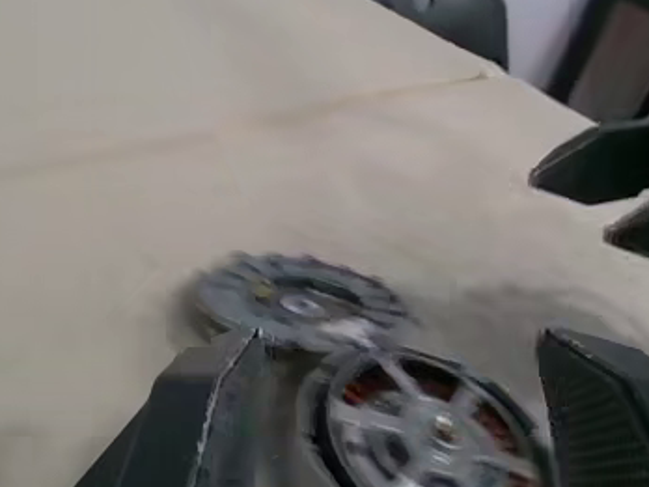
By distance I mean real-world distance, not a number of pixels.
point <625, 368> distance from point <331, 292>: 22.5 centimetres.
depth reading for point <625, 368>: 8.2 centimetres.
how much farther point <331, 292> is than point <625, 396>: 22.8 centimetres.
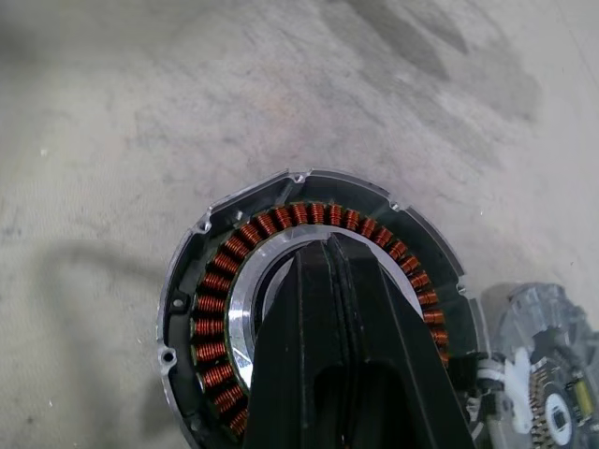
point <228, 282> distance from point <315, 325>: 4.4 centimetres.
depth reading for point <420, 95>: 19.1 centimetres.
